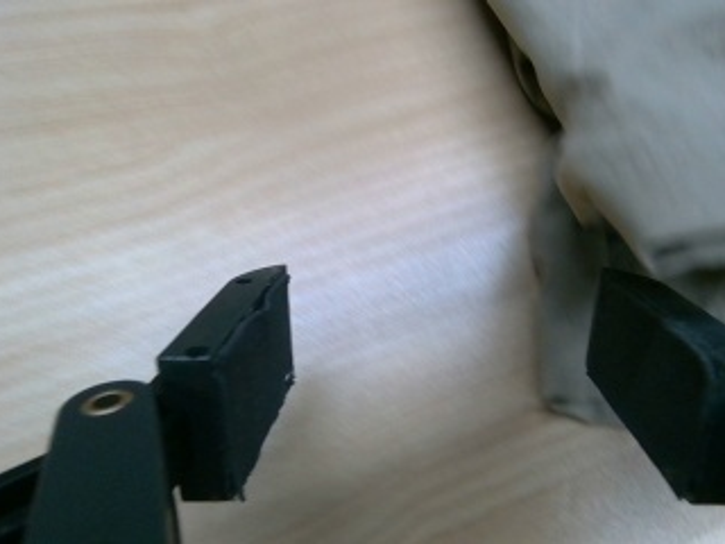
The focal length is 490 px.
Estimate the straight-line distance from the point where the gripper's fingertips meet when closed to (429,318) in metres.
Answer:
0.02

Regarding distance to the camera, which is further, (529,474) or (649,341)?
(529,474)

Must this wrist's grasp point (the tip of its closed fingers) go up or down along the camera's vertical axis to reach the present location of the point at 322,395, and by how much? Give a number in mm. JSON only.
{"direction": "down", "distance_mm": 24}

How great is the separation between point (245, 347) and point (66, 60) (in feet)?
0.47

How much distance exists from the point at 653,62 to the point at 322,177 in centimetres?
8.8

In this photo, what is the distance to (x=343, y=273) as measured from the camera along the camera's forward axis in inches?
5.26

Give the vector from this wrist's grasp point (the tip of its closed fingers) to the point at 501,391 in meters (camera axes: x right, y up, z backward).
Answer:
(0.017, -0.023, -0.010)

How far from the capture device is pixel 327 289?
5.19 inches

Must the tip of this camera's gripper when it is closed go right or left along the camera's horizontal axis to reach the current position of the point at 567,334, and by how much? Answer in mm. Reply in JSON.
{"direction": "right", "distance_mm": 31}

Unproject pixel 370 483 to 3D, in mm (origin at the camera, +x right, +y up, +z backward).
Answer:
(2, -49, -113)

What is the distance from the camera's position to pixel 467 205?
0.466 feet

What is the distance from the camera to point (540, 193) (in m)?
0.14

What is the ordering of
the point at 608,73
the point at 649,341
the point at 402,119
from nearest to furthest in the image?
the point at 649,341, the point at 608,73, the point at 402,119

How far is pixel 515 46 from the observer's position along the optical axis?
0.16 meters

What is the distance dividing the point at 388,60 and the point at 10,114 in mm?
119

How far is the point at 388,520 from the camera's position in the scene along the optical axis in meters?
0.11

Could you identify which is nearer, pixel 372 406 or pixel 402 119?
pixel 372 406

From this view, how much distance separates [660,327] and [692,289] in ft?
0.11

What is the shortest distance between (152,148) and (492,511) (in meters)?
0.14

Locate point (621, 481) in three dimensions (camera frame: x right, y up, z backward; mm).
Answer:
(62, -50, -114)

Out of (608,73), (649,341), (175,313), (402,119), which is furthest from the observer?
(402,119)

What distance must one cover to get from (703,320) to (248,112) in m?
0.14

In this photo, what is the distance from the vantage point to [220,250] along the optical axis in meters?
0.14

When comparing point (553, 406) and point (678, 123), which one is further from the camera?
point (553, 406)

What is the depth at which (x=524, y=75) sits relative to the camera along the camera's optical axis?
15.8 centimetres

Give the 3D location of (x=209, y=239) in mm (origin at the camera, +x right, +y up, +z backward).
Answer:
(-42, 9, -137)

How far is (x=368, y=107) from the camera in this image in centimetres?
15.7
